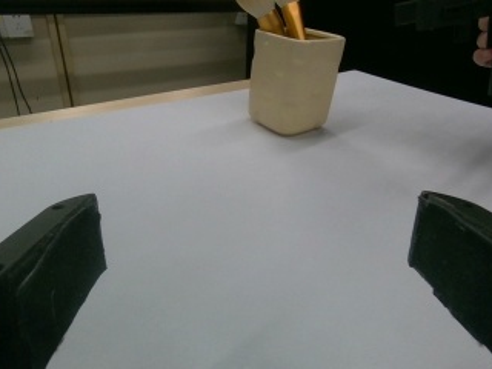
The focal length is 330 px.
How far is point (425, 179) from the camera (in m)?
0.333
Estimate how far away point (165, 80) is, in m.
1.652
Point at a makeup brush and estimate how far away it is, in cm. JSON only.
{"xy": [266, 23], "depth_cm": 36.8}
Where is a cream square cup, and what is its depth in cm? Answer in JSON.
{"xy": [294, 73], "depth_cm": 35.2}
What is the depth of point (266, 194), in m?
0.292
